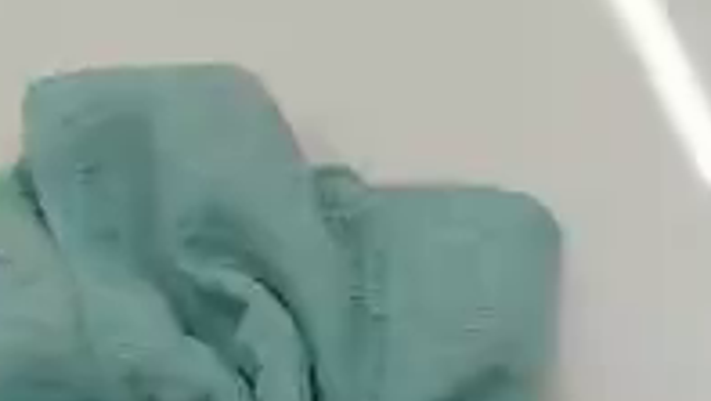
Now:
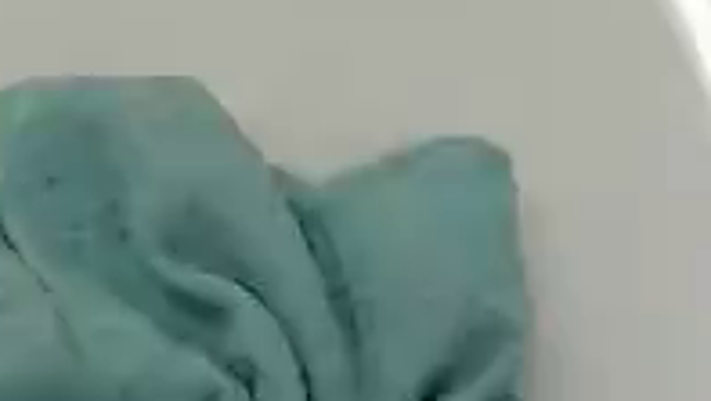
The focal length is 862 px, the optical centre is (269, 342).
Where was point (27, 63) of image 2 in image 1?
out of view
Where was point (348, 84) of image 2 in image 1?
hidden
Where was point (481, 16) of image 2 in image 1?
[339, 136]
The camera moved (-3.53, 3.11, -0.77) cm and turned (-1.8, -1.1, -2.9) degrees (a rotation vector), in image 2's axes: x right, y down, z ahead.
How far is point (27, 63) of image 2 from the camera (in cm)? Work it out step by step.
Same point in image 1: out of view, so can't triangulate
Depth by eye ≈ 27.8 cm
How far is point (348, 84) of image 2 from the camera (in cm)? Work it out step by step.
Same point in image 1: hidden, so can't triangulate
Depth by eye ≈ 25.6 cm
